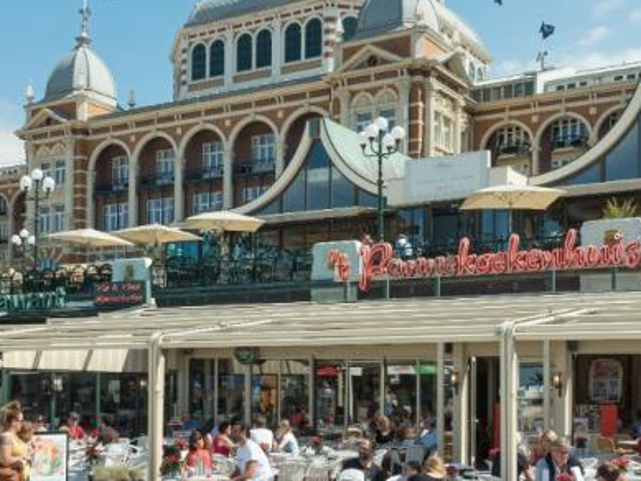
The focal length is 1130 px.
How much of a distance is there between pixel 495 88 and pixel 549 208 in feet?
67.4

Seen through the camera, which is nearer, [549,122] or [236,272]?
[236,272]

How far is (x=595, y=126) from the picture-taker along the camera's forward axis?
44.2m

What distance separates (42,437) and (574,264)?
11035 mm

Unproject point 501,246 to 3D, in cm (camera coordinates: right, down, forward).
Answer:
(394, 12, 2465)

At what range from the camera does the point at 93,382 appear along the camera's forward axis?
1027 inches

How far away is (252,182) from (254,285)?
23668mm

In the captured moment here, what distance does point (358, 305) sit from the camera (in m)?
17.8

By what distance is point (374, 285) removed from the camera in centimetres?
2361

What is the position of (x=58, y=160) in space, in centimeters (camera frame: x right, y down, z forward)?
(-1270, -387, 5460)

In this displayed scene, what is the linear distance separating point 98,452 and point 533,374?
27.9 ft

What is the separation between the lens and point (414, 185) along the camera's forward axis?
2750 cm

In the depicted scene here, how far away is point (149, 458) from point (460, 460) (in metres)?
4.35

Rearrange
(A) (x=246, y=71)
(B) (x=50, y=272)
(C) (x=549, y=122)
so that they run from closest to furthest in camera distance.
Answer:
(B) (x=50, y=272), (C) (x=549, y=122), (A) (x=246, y=71)

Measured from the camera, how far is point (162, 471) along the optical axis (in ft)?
44.8

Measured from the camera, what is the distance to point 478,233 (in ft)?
87.5

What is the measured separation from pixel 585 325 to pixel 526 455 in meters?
2.40

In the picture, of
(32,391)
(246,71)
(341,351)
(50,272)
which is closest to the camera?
(341,351)

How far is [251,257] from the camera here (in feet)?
88.3

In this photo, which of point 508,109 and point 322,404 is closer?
point 322,404

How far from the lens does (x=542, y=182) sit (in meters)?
26.8

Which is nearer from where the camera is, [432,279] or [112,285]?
[432,279]

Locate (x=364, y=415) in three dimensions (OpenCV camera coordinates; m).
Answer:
(0.86, 3.40, 22.01)
